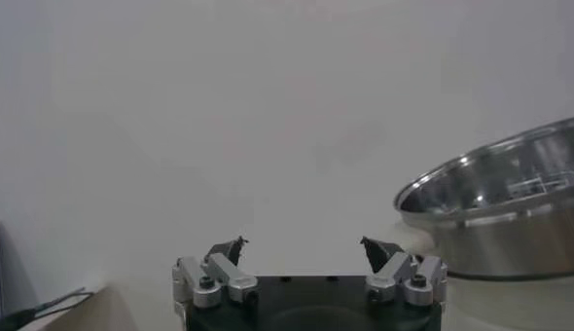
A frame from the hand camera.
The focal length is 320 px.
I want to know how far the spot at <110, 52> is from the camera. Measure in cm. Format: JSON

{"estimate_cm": 70.7}

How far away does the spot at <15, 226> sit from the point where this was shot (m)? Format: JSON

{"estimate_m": 0.753}

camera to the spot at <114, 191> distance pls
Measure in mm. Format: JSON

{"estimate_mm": 725}

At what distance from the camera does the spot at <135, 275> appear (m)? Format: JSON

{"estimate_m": 0.729}

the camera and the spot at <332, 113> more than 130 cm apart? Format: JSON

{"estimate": false}

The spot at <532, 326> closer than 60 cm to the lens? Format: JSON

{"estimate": true}

